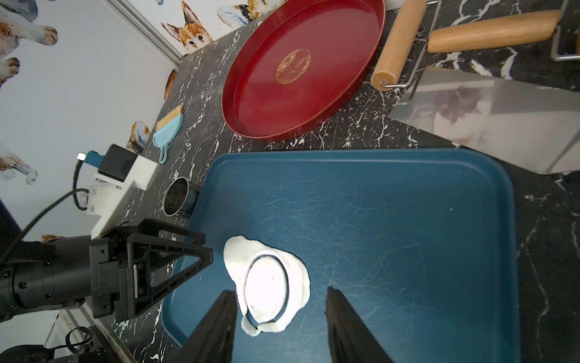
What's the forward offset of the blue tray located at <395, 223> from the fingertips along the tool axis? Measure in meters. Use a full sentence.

Only counting the approach direction, the blue tray located at <395, 223> is forward of the fingertip plane by 0.096 meters.

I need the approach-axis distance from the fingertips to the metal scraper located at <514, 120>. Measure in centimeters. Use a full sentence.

The axial distance from the jaws to the metal scraper located at <514, 120> is 12.2 centimeters.

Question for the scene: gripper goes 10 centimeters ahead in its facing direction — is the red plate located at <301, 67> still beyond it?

Yep

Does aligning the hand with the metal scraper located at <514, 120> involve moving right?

Yep

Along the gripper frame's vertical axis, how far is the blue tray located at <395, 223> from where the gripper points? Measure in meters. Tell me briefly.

Move the gripper 0.031 meters down.

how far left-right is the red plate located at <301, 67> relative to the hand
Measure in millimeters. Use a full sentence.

The lateral offset of the red plate located at <301, 67> from the gripper fingertips is 31 millimeters to the right.

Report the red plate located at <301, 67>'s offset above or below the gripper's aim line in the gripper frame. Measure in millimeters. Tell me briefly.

The gripper should go 99 millimeters up.

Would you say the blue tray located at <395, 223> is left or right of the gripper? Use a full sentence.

To center on the blue tray located at <395, 223>, the arm must translate right.

